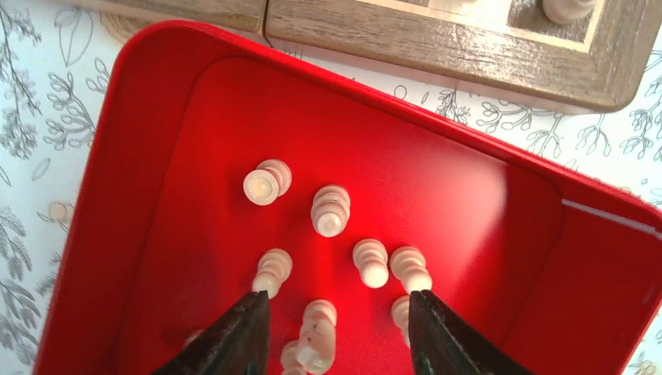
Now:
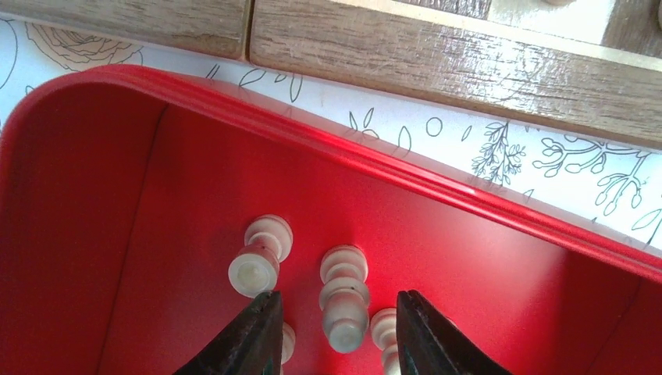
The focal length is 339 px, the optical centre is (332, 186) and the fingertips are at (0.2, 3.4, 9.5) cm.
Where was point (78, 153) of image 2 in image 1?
[148, 88]
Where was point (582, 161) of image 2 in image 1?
[514, 120]
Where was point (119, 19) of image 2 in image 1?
[177, 3]
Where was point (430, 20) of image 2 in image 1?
[389, 6]
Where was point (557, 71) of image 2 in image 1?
[479, 42]
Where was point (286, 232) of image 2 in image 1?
[287, 171]
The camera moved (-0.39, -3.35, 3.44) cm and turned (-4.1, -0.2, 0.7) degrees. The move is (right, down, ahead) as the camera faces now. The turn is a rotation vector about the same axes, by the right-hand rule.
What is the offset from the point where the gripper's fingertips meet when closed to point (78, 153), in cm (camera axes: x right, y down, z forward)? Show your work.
Match in image 1: (148, 88)
Lens distortion: small
With the camera's turn undone = (148, 88) rotated by (4.1, 0.2, -0.7) degrees = (144, 64)
Shift in y = 64 - 153 = -89 px
Pixels from centre = 64 - 186 = -122 px
Depth = (focal length * move down - pixels from centre * move ahead) / shift = (339 * (-3.35) - (-122) * 3.44) / (-89) = (-1135.65 - (-419.68)) / (-89) = -715.97 / (-89) = 8.0 cm
Right of the camera = (x - centre x) * depth / focal length = (78 - 332) * 8.0 / 339 = -6.0 cm
Down from the camera = (y - centre y) * depth / focal length = (153 - 186) * 8.0 / 339 = -0.8 cm
Offset = (right, down, depth) - fingertips = (-6.0, -0.8, 8.0) - (0.2, 3.4, 9.5) = (-6.2, -4.2, -1.5) cm
If I closed now, would that point be between the fingertips? no
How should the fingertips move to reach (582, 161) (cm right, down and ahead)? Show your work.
Match in image 1: (514, 120)
Lens distortion: small
With the camera's turn undone = (514, 120) rotated by (4.1, 0.2, -0.7) degrees = (518, 92)
Shift in y = 92 - 161 = -69 px
Pixels from centre = 92 - 186 = -94 px
Depth = (focal length * move down - pixels from centre * move ahead) / shift = (339 * (-3.35) - (-94) * 3.44) / (-69) = (-1135.65 - (-323.36)) / (-69) = -812.29 / (-69) = 11.8 cm
Right of the camera = (x - centre x) * depth / focal length = (582 - 332) * 11.8 / 339 = 8.7 cm
Down from the camera = (y - centre y) * depth / focal length = (161 - 186) * 11.8 / 339 = -0.9 cm
Offset = (right, down, depth) - fingertips = (8.7, -0.9, 11.8) - (0.2, 3.4, 9.5) = (8.5, -4.3, 2.3) cm
If I closed now, would that point be between the fingertips? no
